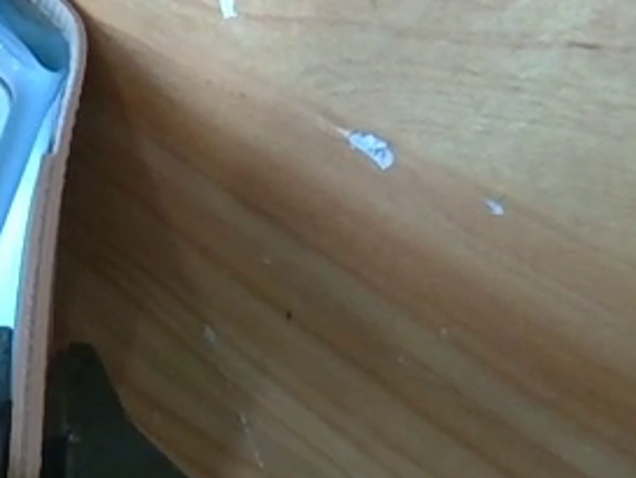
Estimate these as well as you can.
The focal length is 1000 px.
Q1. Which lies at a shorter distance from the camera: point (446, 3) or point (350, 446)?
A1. point (446, 3)

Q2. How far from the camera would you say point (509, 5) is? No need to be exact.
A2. roughly 105 millimeters

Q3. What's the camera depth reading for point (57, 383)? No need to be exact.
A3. roughly 117 millimeters

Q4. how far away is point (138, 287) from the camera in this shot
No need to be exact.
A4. roughly 150 millimeters

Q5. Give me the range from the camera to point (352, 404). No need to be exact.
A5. roughly 131 millimeters

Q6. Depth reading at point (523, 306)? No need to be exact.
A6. roughly 113 millimeters

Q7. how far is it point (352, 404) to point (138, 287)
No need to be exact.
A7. roughly 39 millimeters

